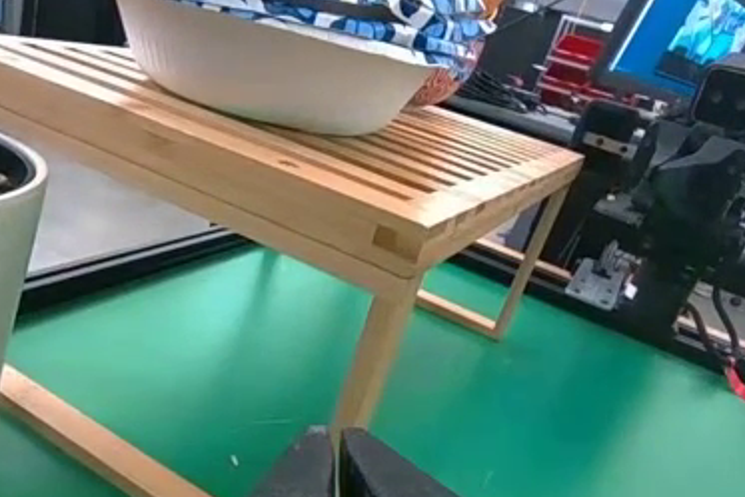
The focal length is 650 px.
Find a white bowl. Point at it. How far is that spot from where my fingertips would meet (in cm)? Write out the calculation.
Where the fingertips would meet: at (338, 453), depth ≈ 11.0 cm
White bowl: at (260, 72), depth ≈ 24.1 cm
Ahead = object depth - fingertip depth = 24.1 - 11.0 = 13.1 cm
Right of the fingertips ≈ -1.7 cm
Down from the fingertips ≈ -11.9 cm
Total distance = sqrt(ahead^2 + right^2 + down^2) = sqrt(13.1^2 + (-1.7)^2 + (-11.9)^2) = 17.8 cm
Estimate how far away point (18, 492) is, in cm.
29.9
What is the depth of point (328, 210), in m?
0.210
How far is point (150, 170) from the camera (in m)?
0.239
